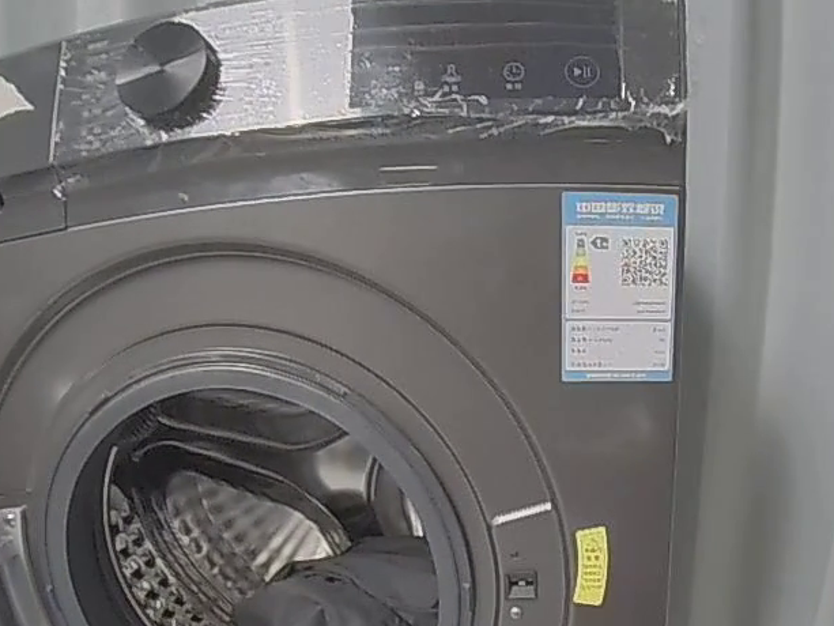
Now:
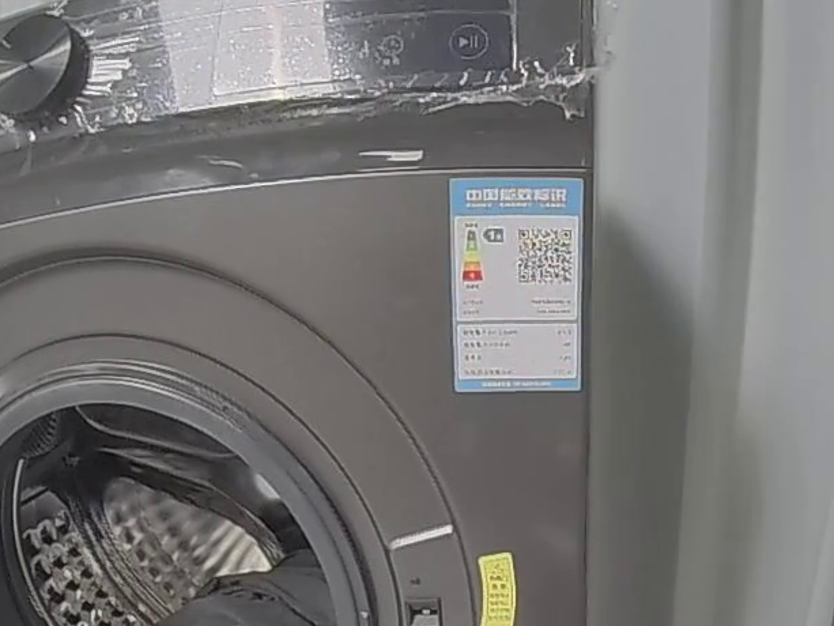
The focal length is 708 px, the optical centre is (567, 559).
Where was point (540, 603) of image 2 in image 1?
[627, 574]
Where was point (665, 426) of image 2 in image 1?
[697, 422]
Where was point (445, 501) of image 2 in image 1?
[547, 480]
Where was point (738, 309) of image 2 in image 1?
[762, 311]
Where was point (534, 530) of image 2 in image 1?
[624, 506]
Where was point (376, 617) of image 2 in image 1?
[475, 588]
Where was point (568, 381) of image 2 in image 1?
[661, 372]
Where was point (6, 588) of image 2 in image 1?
[95, 571]
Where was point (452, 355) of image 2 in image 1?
[560, 348]
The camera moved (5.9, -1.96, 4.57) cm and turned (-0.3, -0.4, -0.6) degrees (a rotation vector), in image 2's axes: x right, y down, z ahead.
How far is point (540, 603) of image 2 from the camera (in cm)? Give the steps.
Same point in image 1: (627, 574)
Lens distortion: small
With the camera's turn undone = (627, 574) rotated by (0.3, 0.4, 0.6) degrees = (632, 571)
Parallax in x = 632 − 540 = 92 px
Pixels from centre = 632 − 567 = 65 px
Depth = (focal length × move right − pixels from centre × move ahead) ÷ parallax = (708 × 5.9 − 65 × 4.57) ÷ 92 = (4177.2 − 297.05) ÷ 92 = 3880.15 ÷ 92 = 42.2 cm
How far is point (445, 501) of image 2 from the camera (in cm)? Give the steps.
Same point in image 1: (547, 480)
Lens distortion: small
With the camera's turn undone = (547, 480) rotated by (0.3, 0.4, 0.6) degrees = (553, 476)
Parallax in x = 553 − 445 = 108 px
Pixels from centre = 553 − 567 = -14 px
Depth = (focal length × move right − pixels from centre × move ahead) ÷ parallax = (708 × 5.9 − (-14) × 4.57) ÷ 108 = (4177.2 − (-63.98)) ÷ 108 = 4241.18 ÷ 108 = 39.3 cm
